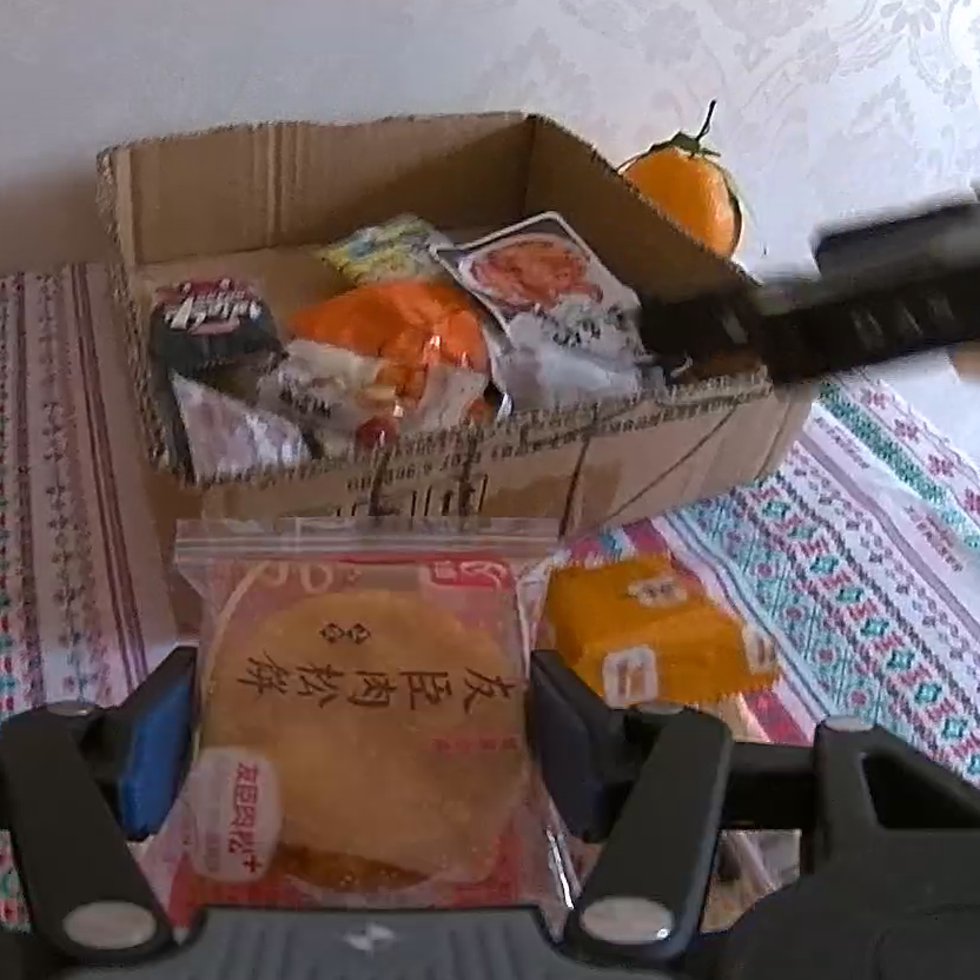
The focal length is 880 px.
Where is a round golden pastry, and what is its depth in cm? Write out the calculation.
Position in the image: (381, 707)
Edge pixels: (203, 732), (521, 732)
Size in pixels = 521 - 203 = 318 px
Physical size ≈ 4.8 cm
Distance from the camera = focal length * physical size / size in pixels = 880 * 4.8 / 318 = 13.3 cm
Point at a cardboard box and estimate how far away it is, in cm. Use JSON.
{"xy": [244, 202], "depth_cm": 44.2}
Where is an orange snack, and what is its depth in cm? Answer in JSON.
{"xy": [636, 627], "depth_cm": 23.5}
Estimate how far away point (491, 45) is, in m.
0.46
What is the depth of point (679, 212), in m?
0.45
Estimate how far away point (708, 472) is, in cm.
31.6
